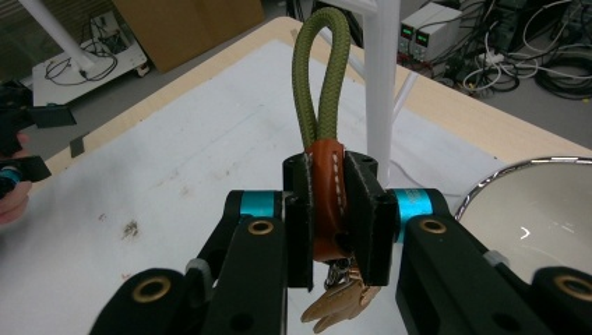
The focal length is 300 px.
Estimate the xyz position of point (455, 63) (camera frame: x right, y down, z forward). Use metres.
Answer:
(0.686, -0.444, 1.294)

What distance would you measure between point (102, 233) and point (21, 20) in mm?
2312

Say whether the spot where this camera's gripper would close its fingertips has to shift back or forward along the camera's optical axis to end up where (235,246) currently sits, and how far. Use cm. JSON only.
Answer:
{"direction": "back", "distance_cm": 5.0}

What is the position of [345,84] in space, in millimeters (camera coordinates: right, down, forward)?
(68, -114, 418)

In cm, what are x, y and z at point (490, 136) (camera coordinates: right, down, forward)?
(21.7, -3.4, 33.7)

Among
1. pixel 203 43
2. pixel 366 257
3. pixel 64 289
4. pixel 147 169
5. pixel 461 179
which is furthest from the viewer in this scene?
pixel 203 43

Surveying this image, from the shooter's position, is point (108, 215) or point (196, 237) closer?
point (196, 237)

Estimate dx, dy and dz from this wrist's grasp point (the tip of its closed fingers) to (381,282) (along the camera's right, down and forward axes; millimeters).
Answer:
(14, 24, -33)

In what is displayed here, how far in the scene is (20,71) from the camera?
199.1 cm

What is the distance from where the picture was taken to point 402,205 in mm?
77

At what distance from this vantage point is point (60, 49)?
6.706 ft

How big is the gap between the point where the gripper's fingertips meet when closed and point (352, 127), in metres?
0.268

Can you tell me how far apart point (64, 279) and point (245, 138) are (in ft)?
0.832

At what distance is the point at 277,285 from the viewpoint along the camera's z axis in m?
0.052

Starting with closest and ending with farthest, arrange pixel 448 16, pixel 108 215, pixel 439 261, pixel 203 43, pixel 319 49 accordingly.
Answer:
pixel 439 261, pixel 108 215, pixel 319 49, pixel 448 16, pixel 203 43

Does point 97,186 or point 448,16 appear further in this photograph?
point 448,16

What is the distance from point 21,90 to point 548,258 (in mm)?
2485

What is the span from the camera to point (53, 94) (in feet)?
5.682

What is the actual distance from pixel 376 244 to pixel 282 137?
1.034 feet

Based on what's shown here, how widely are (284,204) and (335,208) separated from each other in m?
0.018

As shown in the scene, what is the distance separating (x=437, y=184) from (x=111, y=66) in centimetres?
198.8

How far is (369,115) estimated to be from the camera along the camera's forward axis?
22.7 cm

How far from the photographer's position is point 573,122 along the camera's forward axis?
1.059m

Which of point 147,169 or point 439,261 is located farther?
point 147,169

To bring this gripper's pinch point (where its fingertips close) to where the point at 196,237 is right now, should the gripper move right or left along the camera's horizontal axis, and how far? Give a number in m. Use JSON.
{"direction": "left", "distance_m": 0.115}

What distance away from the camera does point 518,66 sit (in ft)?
4.027

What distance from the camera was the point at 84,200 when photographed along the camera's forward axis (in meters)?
0.394
